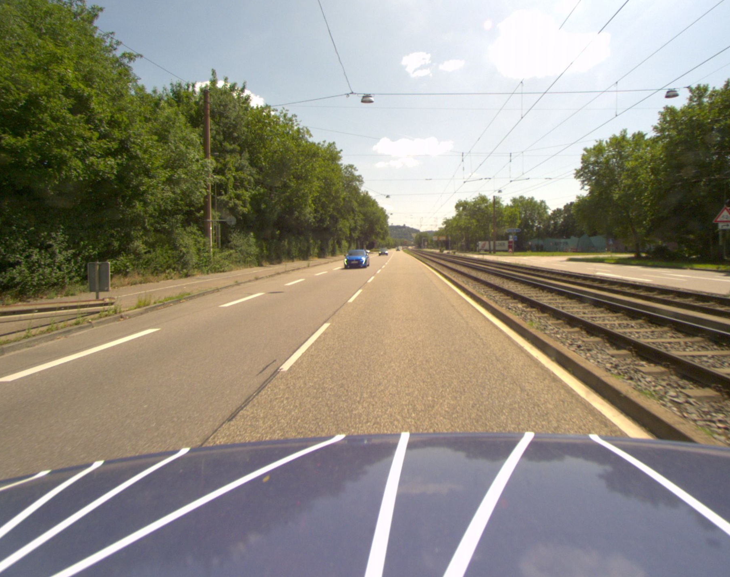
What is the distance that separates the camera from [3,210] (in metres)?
11.7

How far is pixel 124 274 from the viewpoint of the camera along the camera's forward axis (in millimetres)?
16416

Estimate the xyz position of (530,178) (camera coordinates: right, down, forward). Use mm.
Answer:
(10616, -6935, 21700)

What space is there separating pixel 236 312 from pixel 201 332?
236cm

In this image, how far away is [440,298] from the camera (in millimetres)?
11286

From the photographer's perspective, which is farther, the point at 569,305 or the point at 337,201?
the point at 337,201

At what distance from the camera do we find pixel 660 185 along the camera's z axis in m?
29.4

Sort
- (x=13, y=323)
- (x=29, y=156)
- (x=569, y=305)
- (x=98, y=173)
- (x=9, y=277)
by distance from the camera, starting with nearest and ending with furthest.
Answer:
(x=13, y=323) < (x=569, y=305) < (x=29, y=156) < (x=9, y=277) < (x=98, y=173)

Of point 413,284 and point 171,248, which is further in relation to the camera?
point 171,248

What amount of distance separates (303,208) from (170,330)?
1194 inches

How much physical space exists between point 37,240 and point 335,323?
10.4 m

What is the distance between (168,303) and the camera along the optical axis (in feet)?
41.0

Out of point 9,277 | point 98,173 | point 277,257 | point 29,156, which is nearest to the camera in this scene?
point 29,156

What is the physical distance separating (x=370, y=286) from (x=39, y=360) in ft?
34.1

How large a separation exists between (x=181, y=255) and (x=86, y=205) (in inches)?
243

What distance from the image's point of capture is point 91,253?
1443cm

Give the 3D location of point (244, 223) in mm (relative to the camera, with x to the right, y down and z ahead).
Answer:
(-10119, -5722, 32678)

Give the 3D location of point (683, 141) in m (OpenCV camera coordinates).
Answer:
(25.48, -11.61, 25.53)

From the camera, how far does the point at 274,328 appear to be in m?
8.28

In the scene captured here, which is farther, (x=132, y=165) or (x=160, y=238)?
(x=160, y=238)

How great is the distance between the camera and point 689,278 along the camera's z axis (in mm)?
16087

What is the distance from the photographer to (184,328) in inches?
356

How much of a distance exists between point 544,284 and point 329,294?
7.84 m
